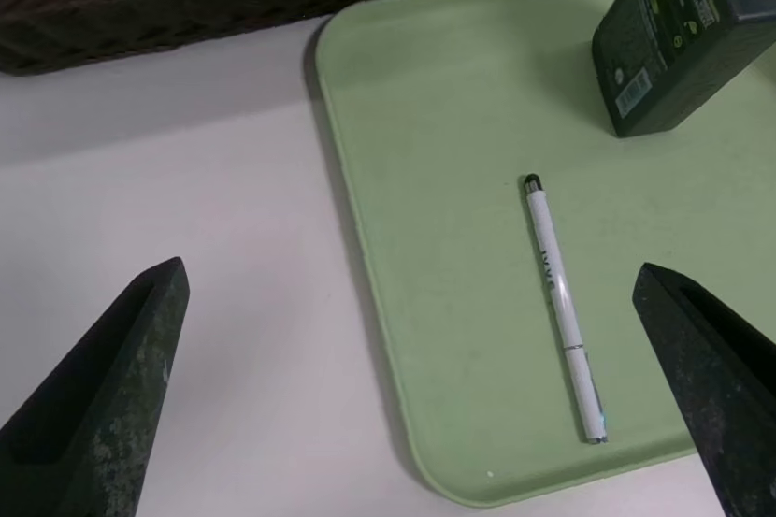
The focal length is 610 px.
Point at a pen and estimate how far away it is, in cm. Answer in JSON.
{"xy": [537, 198], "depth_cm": 31.1}
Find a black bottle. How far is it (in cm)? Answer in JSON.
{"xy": [703, 9], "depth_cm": 24.0}
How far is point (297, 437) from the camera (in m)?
0.290
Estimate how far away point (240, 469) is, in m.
0.286
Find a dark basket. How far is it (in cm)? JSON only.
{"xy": [5, 11], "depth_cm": 22.7}
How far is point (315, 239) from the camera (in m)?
0.311
